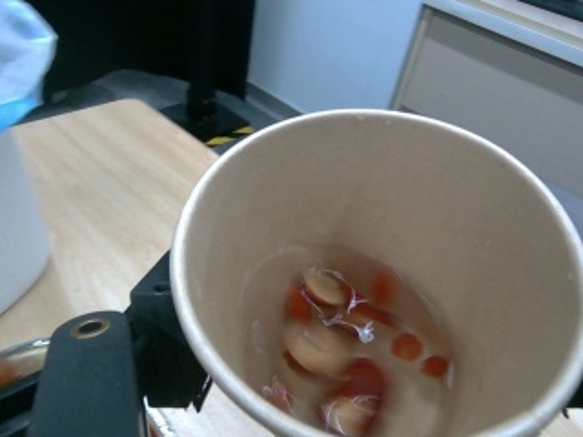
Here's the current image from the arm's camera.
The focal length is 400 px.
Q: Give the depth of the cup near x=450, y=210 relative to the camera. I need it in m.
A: Depth: 0.103 m.
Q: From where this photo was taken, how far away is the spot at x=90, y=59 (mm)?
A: Its depth is about 1595 mm.
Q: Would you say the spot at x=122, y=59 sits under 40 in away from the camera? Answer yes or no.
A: no
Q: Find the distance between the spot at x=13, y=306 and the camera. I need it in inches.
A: About 14.9 in from the camera.
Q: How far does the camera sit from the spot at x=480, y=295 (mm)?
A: It's roughly 97 mm from the lens.
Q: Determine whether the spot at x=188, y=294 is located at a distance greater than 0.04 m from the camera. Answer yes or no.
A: yes
